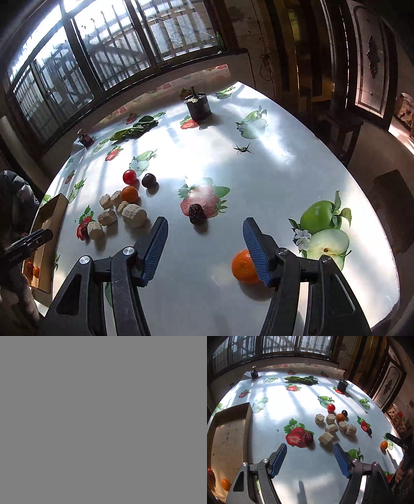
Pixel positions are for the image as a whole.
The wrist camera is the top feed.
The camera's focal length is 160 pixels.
| point (x=178, y=203) z distance from camera | 224 mm |
| the orange @ (x=243, y=266) distance from lens | 119 mm |
| point (x=205, y=144) depth (from camera) | 303 mm |
| d(point (x=189, y=102), the orange @ (x=243, y=266)) | 364 mm |
| depth reading for point (x=141, y=261) | 69 mm |
